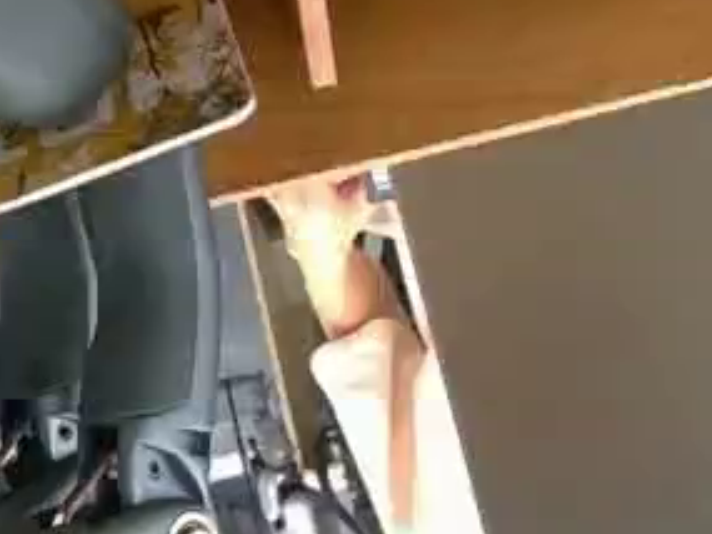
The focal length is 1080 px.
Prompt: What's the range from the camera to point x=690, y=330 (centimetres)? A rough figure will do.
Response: 29

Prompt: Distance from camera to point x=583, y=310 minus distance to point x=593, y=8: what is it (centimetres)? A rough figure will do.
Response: 13

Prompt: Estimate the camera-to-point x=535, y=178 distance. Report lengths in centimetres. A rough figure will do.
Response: 32

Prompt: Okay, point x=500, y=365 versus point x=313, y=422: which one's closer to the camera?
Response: point x=500, y=365

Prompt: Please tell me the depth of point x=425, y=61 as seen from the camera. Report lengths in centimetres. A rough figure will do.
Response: 17

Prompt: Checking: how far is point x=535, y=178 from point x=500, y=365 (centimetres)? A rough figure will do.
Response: 6

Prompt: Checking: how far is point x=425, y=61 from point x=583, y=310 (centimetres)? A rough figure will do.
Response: 14

